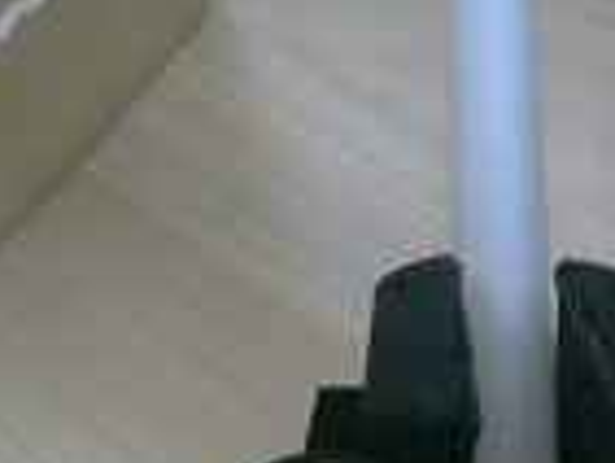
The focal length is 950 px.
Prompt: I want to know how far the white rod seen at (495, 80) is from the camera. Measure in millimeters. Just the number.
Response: 111

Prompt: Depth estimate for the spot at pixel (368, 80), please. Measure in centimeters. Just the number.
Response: 22.0

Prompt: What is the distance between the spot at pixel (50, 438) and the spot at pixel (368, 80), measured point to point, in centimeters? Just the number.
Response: 10.3

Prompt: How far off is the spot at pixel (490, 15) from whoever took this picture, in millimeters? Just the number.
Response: 115

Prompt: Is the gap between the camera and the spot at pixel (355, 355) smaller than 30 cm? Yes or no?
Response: Yes.

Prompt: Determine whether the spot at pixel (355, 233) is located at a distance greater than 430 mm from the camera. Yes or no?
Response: No.

